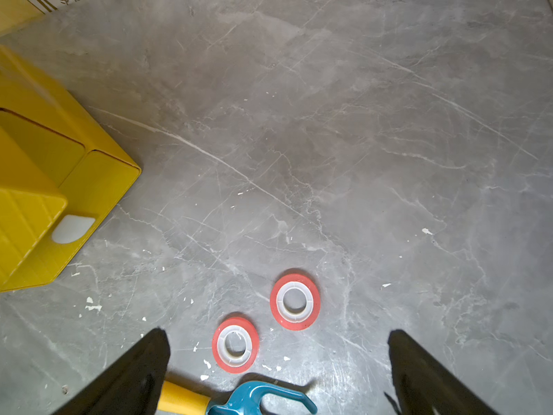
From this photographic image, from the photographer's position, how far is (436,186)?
25.2 centimetres

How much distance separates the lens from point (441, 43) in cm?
27.2

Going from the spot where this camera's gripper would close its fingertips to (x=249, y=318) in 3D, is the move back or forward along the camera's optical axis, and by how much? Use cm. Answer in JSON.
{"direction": "forward", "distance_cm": 16.6}

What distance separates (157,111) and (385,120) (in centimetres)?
29.1

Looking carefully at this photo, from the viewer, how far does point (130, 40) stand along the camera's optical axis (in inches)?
13.32

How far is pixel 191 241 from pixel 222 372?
0.141 metres

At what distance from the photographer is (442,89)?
26.5 cm

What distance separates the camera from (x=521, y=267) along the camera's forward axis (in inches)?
9.09

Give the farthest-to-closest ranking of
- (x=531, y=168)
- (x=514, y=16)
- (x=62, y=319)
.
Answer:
(x=62, y=319)
(x=514, y=16)
(x=531, y=168)

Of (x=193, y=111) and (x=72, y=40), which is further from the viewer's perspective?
(x=72, y=40)

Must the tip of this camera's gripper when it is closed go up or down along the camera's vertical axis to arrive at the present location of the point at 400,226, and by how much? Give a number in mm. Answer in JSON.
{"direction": "up", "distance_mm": 33}

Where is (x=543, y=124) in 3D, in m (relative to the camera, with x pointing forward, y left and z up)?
(0.245, -0.276, 0.080)

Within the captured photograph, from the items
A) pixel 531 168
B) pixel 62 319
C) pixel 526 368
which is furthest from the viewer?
pixel 62 319

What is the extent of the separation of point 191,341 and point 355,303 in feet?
0.620

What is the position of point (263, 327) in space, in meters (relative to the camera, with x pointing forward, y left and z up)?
(0.257, 0.015, -0.124)

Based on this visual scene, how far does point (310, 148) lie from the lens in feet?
0.910

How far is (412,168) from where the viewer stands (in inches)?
10.14

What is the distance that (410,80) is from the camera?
0.889 feet

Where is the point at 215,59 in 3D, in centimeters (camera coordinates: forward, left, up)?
(31.3, 8.2, 18.5)

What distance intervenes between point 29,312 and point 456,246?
0.522 metres

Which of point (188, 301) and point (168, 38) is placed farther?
point (168, 38)

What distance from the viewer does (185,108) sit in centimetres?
30.9

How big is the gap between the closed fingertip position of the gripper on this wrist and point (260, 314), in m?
0.176

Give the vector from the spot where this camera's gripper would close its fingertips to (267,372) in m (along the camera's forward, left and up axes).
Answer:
(0.156, 0.009, -0.115)

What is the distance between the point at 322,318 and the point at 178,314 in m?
0.166

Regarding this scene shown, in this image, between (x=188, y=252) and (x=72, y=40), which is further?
(x=72, y=40)

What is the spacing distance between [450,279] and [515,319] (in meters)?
0.063
